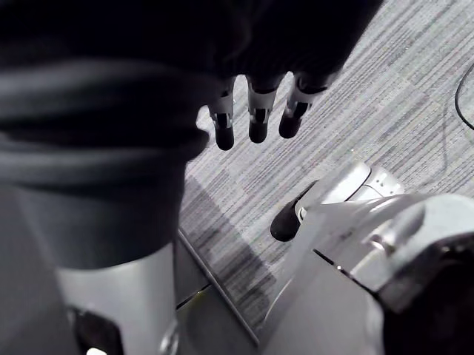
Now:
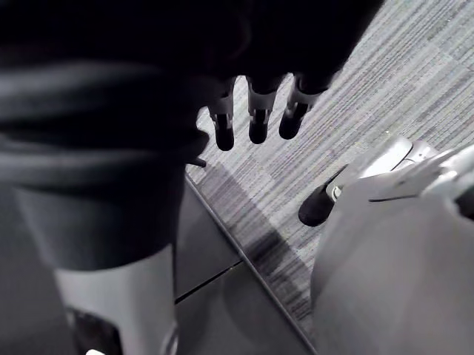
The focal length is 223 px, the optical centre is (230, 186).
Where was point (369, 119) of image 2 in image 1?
[335, 137]
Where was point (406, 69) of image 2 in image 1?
[368, 92]
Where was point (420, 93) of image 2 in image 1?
[381, 115]
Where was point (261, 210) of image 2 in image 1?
[233, 225]
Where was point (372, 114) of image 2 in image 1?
[338, 133]
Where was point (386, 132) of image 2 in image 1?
[351, 150]
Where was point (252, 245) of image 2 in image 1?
[224, 262]
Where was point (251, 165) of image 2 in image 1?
[224, 179]
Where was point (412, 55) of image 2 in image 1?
[374, 79]
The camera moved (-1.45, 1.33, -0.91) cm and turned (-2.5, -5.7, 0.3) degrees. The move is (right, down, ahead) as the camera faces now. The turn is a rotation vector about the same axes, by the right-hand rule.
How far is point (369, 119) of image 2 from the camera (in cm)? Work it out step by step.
Same point in image 1: (335, 137)
Lens distortion: small
Corrected for the turn = (335, 137) rotated by (2.5, 5.7, -0.3) degrees = (365, 123)
Parallax in x = 365 - 369 = -4 px, too small to triangulate
Depth ~ 51.8 cm
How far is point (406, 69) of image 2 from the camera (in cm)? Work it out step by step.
Same point in image 1: (368, 92)
Lens distortion: small
Corrected for the turn = (368, 92) rotated by (2.5, 5.7, -0.3) degrees = (404, 72)
Parallax in y = 72 - 69 = 3 px, too small to triangulate
Depth ~ 49.1 cm
